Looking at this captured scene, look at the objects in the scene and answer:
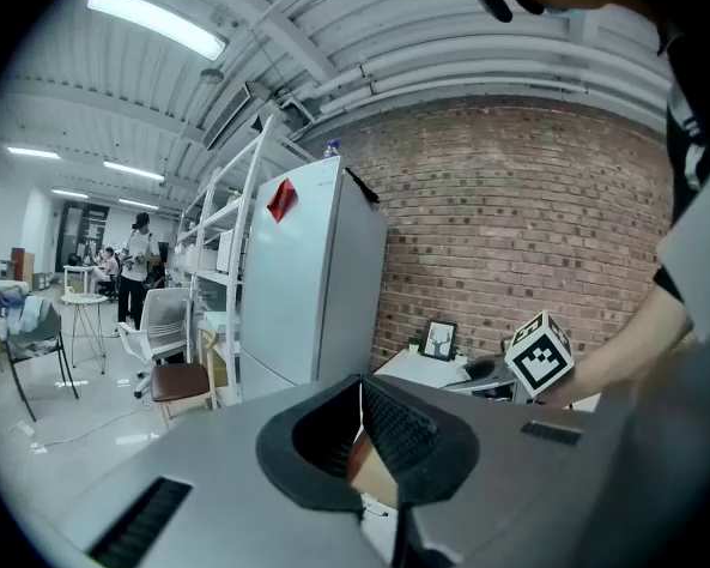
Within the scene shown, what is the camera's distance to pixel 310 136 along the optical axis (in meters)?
1.607

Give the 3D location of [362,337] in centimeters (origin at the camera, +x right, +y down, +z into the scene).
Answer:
(3.6, 27.4, 90.5)

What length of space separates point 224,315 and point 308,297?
924mm

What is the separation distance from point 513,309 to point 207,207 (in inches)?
91.58

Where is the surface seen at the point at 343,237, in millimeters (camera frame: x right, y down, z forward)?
(-45, -171, 661)

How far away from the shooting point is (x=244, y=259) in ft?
2.759

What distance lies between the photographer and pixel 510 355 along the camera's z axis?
0.561ft

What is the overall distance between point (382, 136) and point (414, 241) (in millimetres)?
922

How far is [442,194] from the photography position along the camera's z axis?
0.945 meters

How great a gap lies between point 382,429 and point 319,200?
25.30 inches

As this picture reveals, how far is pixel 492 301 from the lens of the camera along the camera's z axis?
787mm

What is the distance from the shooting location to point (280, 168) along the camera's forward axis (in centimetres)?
118.1

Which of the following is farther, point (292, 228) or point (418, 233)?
point (418, 233)

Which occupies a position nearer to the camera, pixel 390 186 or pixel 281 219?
pixel 281 219

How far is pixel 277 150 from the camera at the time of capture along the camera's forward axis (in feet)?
3.152

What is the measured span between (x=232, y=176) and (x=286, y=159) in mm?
581

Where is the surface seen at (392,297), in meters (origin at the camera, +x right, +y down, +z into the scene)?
(0.223, 0.083, 1.072)

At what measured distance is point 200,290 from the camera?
4.885 feet

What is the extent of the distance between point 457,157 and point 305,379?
140.7 cm

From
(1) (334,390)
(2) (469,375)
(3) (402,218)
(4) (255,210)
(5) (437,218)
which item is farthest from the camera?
(3) (402,218)

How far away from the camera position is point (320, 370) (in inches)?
24.65

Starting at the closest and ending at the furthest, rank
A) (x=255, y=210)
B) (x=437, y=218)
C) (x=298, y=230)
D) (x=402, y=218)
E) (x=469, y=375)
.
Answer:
(x=469, y=375) < (x=298, y=230) < (x=255, y=210) < (x=437, y=218) < (x=402, y=218)

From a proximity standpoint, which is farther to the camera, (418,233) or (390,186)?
(390,186)
